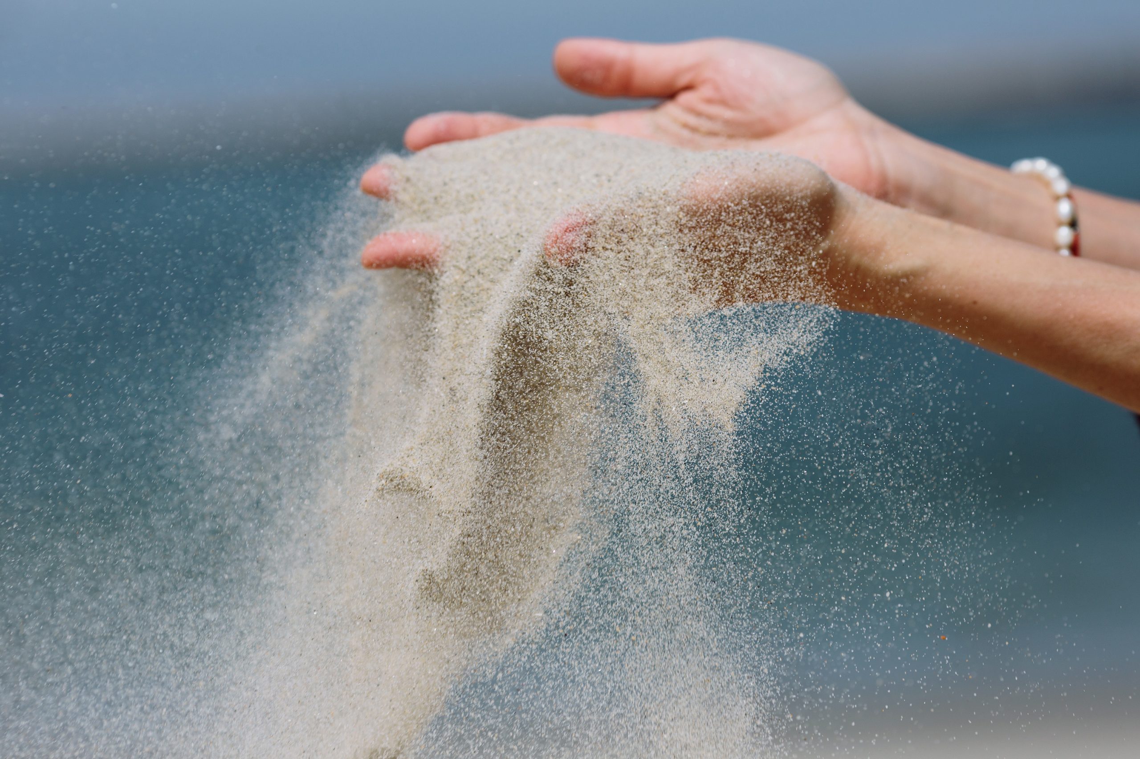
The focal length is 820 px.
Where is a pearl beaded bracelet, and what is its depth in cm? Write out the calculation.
Location: (1063, 201)
Edges: (1036, 159), (1080, 254)
Span in the image = sqrt((1080 - 1036)^2 + (254 - 159)^2) = 105 px
True span ≈ 3.7 cm
Depth = focal length * true span / span in the image = 820 * 3.7 / 105 = 28.9 cm
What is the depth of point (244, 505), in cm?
23.6
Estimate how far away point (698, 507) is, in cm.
20.4
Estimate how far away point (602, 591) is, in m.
0.206
